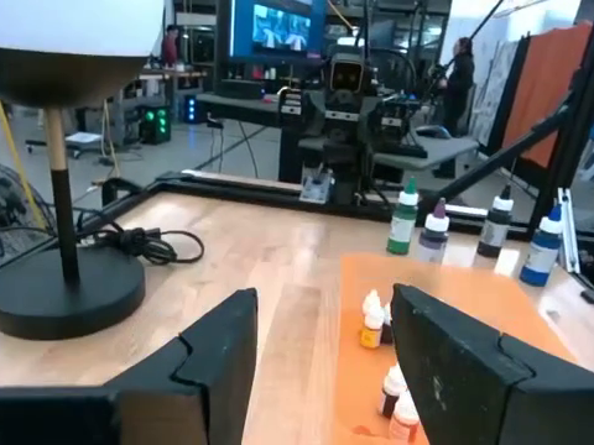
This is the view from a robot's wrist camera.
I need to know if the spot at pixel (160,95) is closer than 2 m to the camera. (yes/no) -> no
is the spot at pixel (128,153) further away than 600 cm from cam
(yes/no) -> no
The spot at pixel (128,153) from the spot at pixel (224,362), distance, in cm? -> Somewhere around 419.9 cm.
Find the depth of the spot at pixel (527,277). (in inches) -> About 22.9 in.
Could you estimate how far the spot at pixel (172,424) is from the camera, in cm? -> It's roughly 4.7 cm from the lens.
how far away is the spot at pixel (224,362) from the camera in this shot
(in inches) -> Close to 2.7 in.
